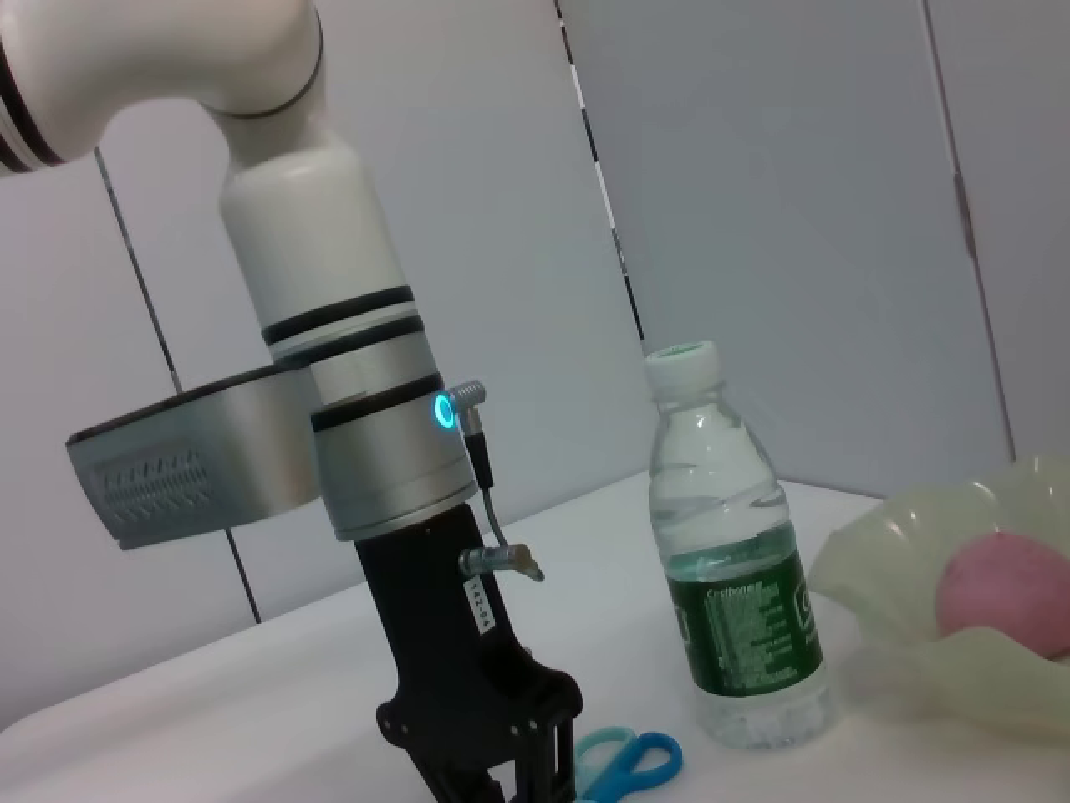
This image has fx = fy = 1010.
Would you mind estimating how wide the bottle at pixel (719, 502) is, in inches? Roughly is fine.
My estimate is 2 inches.
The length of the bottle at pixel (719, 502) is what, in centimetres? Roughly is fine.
I make the bottle at pixel (719, 502) about 18 centimetres.
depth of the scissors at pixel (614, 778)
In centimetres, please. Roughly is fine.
About 45 centimetres.
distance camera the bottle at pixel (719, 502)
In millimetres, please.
That's 424 millimetres.
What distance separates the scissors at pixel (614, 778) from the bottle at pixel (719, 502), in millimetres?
Close to 133 millimetres.
